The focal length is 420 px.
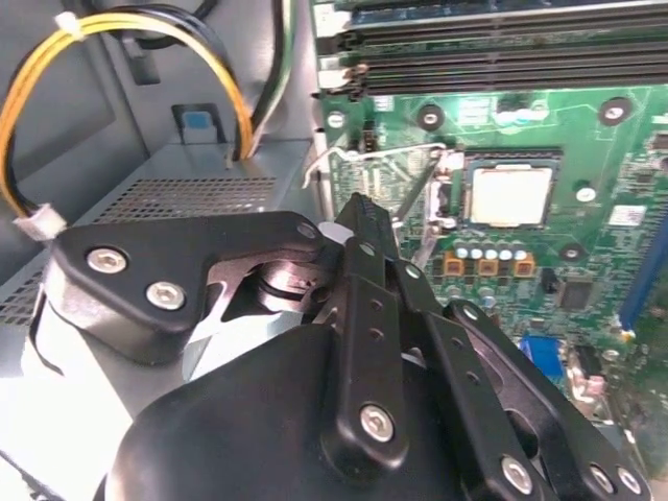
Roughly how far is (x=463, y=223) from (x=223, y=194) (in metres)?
0.121

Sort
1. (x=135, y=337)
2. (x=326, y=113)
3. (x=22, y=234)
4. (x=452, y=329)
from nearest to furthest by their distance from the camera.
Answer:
(x=135, y=337)
(x=452, y=329)
(x=22, y=234)
(x=326, y=113)

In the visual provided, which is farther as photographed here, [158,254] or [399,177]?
[399,177]

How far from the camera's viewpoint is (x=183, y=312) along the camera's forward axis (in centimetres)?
7.2

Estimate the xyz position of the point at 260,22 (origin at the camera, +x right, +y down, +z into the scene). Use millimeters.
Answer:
(-33, -101, 185)

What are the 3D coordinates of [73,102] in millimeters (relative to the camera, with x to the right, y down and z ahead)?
(-119, -66, 187)

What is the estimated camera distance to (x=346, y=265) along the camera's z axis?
4.32 inches

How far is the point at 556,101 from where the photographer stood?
0.567 feet

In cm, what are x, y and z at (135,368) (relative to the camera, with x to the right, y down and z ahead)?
(-3.5, 2.1, 7.2)

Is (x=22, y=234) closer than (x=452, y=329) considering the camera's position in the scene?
No

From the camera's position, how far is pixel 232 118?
21.6 cm

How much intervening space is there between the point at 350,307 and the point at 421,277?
0.153ft

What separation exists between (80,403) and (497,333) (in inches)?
4.08

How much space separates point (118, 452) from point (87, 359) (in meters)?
0.022

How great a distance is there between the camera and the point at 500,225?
0.210m

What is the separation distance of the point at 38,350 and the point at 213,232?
41 millimetres

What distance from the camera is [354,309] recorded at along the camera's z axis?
0.293 feet

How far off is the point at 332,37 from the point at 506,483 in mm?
153

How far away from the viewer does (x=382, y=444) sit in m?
0.062

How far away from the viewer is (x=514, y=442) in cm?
7.5

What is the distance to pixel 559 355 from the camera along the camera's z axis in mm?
256

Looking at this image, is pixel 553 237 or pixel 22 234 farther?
pixel 553 237

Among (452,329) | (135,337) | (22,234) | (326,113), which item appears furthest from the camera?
(326,113)
